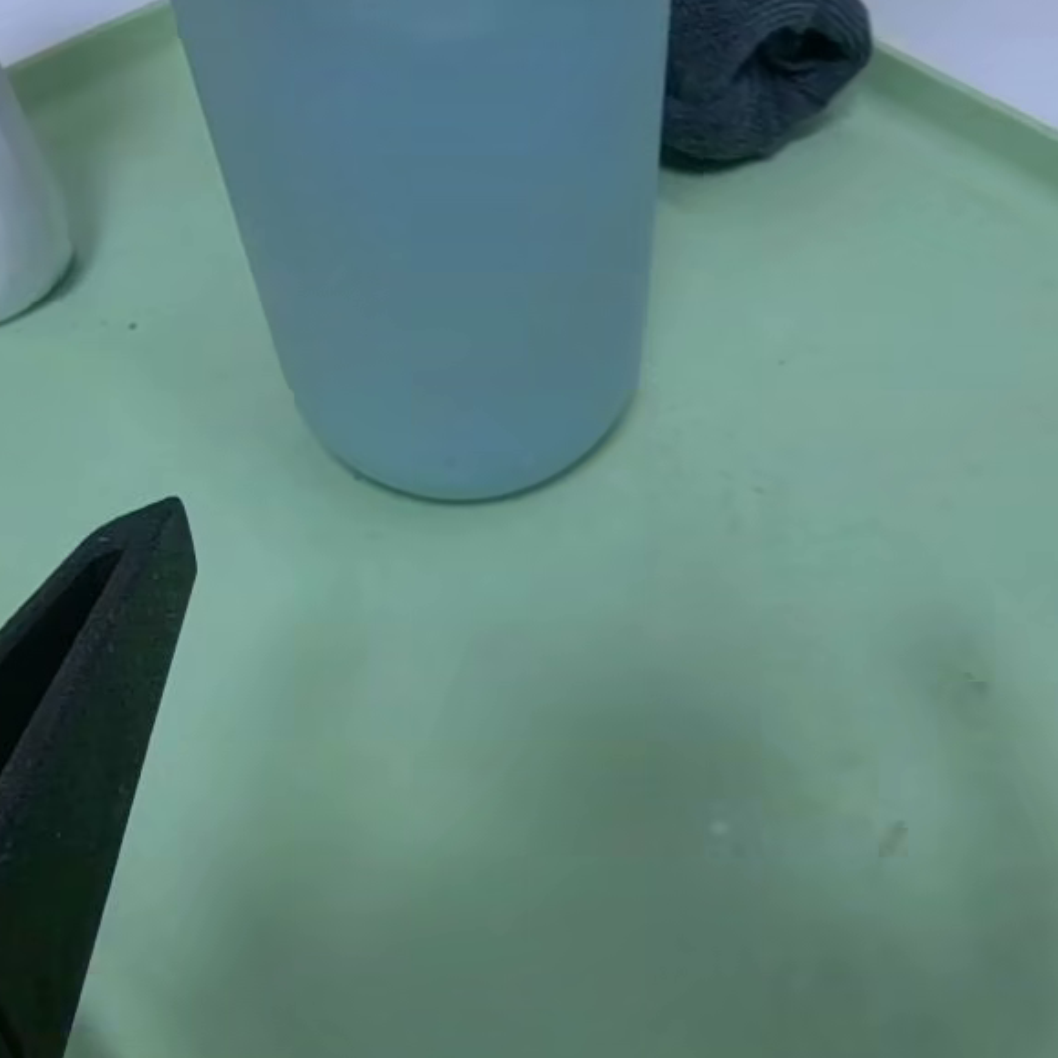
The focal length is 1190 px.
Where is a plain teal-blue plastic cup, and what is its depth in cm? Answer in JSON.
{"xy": [426, 55], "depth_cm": 14.0}
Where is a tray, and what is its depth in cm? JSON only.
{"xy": [662, 892], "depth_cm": 17.9}
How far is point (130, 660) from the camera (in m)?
0.102
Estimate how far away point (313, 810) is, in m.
0.189
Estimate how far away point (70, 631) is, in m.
0.099
